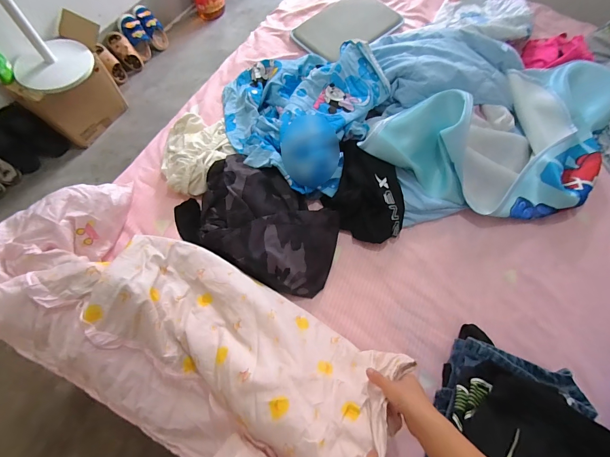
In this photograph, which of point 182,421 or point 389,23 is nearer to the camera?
point 182,421

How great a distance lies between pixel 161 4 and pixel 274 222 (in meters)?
1.822

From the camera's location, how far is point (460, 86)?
89.0 centimetres

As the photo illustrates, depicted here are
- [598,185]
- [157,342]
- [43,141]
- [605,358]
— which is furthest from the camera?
[43,141]

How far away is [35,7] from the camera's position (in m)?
1.389

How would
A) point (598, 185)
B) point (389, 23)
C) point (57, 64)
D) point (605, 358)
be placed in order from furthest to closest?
1. point (57, 64)
2. point (389, 23)
3. point (598, 185)
4. point (605, 358)

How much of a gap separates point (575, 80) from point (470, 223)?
0.643m

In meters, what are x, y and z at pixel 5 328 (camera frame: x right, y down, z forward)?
(-0.597, 0.200, 0.669)

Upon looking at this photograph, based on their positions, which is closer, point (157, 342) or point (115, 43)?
point (157, 342)

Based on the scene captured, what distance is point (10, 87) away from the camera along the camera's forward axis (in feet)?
4.408

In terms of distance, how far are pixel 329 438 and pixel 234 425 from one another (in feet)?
0.669

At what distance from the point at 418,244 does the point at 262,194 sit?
42.0 cm

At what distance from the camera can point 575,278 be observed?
31.69 inches

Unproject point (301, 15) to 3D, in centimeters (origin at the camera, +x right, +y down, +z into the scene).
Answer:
(-1.1, -79.0, 118.8)

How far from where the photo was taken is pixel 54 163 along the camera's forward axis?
5.346 ft

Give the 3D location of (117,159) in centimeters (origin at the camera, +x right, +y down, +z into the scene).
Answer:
(-89.9, -33.5, 158.4)

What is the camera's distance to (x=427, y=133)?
865 millimetres

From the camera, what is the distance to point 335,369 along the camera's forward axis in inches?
23.19

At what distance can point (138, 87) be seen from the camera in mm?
1832

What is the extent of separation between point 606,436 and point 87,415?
1407 millimetres

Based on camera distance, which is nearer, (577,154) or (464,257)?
(464,257)

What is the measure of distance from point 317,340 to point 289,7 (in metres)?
1.228

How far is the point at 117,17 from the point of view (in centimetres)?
167.9
